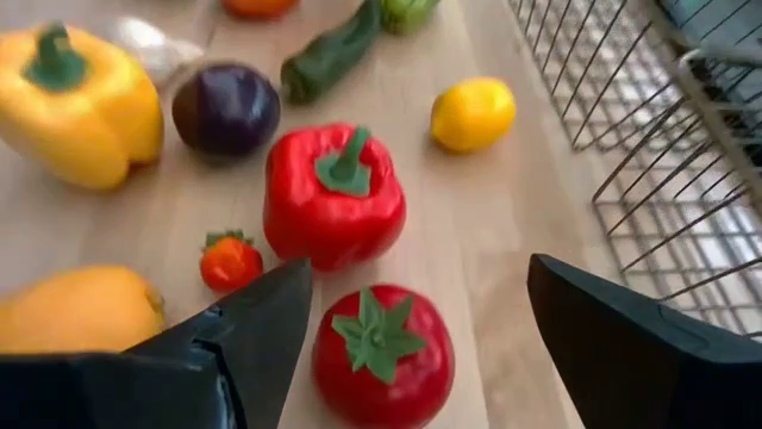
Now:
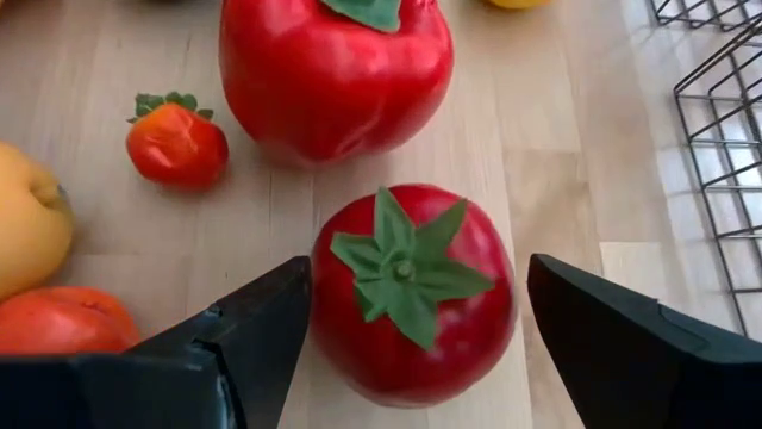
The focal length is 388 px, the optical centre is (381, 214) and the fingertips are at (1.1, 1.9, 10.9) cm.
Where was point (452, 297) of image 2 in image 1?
[407, 354]
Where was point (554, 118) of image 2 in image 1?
[500, 227]
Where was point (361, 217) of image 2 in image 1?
[351, 305]
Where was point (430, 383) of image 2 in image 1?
[395, 416]
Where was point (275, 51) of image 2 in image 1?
[296, 213]
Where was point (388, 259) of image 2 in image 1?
[367, 332]
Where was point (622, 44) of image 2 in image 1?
[549, 168]
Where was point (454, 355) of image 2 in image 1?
[409, 397]
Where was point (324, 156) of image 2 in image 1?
[327, 269]
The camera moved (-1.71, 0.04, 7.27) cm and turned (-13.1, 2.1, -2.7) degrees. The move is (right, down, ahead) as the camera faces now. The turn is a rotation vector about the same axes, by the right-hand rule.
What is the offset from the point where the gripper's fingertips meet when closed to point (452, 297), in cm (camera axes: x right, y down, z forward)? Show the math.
In image 1: (407, 354)
Lens distortion: small
With the camera's turn undone = (407, 354) rotated by (13.1, -2.1, 2.7) degrees = (387, 260)
Shift in x = 387 − 452 = -65 px
Pixels from centre = 387 − 381 = 6 px
Depth = (focal length × move right − pixels from centre × move ahead) ÷ shift = (388 × (-1.71) − 6 × 7.27) ÷ (-65) = (-663.48 − 43.62) ÷ (-65) = -707.1 ÷ (-65) = 10.9 cm
Right of the camera = (x − centre x) × depth ÷ focal length = (452 − 381) × 10.9 ÷ 388 = 2.0 cm
Down from the camera = (y − centre y) × depth ÷ focal length = (297 − 214) × 10.9 ÷ 388 = 2.3 cm
From the fingertips = (right, down, depth) − fingertips = (2.0, 2.3, 10.9) − (1.1, 1.9, 10.9) = (0.9, 0.4, 0.0) cm
Between the fingers? yes
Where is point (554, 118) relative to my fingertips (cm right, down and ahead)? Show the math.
In image 1: (500, 227)
Lens distortion: small
With the camera's turn undone = (500, 227) rotated by (13.1, -2.1, 2.7) degrees = (488, 143)
Shift in x = 488 − 554 = -66 px
Pixels from centre = 488 − 381 = 107 px
Depth = (focal length × move right − pixels from centre × move ahead) ÷ shift = (388 × (-1.71) − 107 × 7.27) ÷ (-66) = (-663.48 − 777.89) ÷ (-66) = -1441.37 ÷ (-66) = 21.8 cm
Right of the camera = (x − centre x) × depth ÷ focal length = (554 − 381) × 21.8 ÷ 388 = 9.7 cm
Down from the camera = (y − centre y) × depth ÷ focal length = (118 − 214) × 21.8 ÷ 388 = -5.4 cm
From the fingertips = (right, down, depth) − fingertips = (9.7, -5.4, 21.8) − (1.1, 1.9, 10.9) = (8.6, -7.3, 10.9) cm
Between the fingers? no
